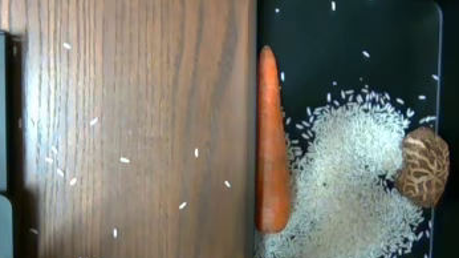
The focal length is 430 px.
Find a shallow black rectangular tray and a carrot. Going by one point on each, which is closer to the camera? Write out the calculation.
Shallow black rectangular tray: at (418, 25), depth ≈ 35.1 cm
Carrot: at (273, 172), depth ≈ 30.9 cm
Compare the depths: 30.9 < 35.1
Closer: carrot
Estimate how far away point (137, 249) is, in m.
0.32
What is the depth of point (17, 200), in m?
0.30
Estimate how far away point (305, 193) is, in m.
0.34
